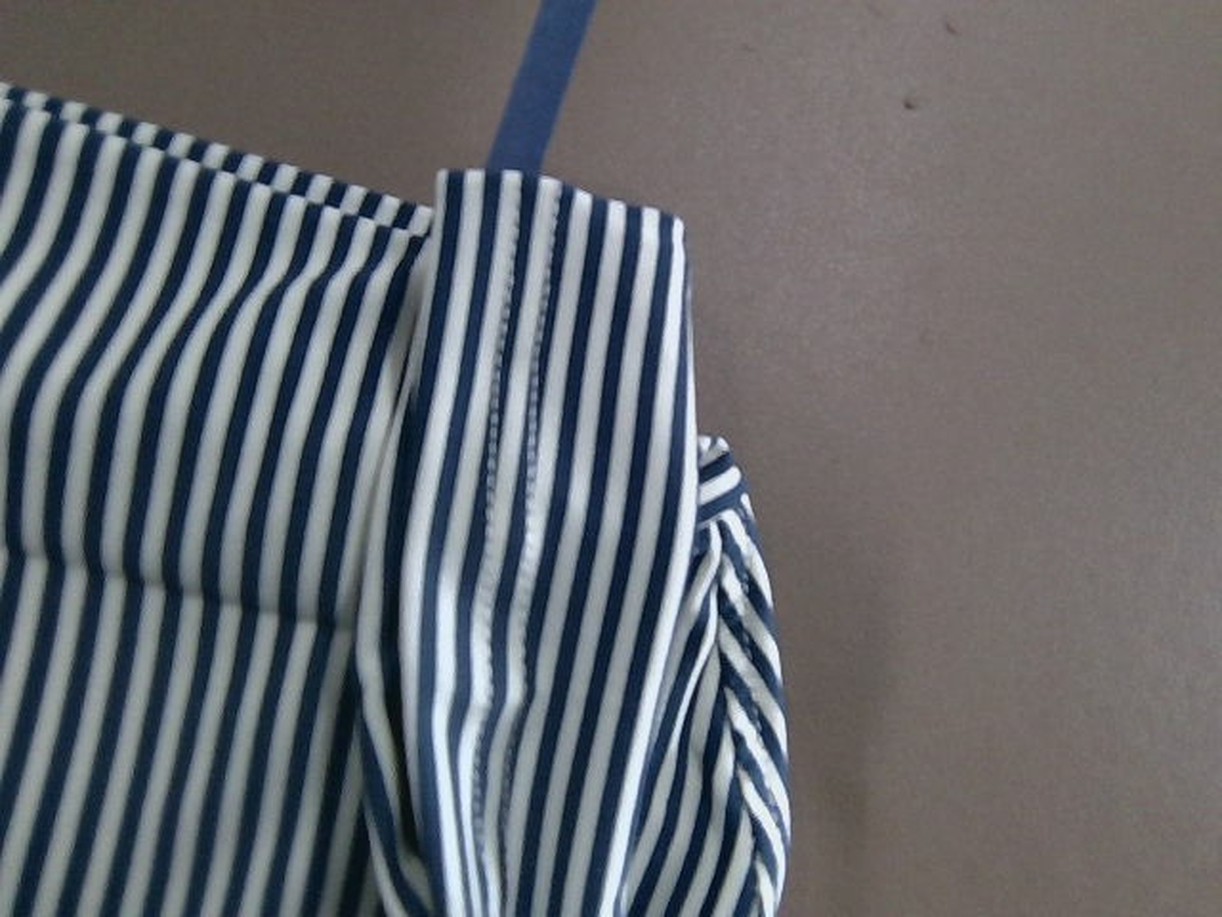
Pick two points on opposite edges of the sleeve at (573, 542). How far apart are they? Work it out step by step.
Actual size ≈ 6.8 cm
Opposite edges: (371, 542), (757, 542)
Size in the image = 757 - 371 = 386 px
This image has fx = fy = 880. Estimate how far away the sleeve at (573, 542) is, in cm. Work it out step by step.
Depth = focal length * actual size / size in the image = 880 * 6.8 / 386 = 15.5 cm
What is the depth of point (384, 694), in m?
0.14
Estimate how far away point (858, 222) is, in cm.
18.1
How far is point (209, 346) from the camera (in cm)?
14.5
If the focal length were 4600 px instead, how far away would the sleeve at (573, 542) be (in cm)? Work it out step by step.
Depth = focal length * actual size / size in the image = 4600 * 6.8 / 386 = 81.0 cm
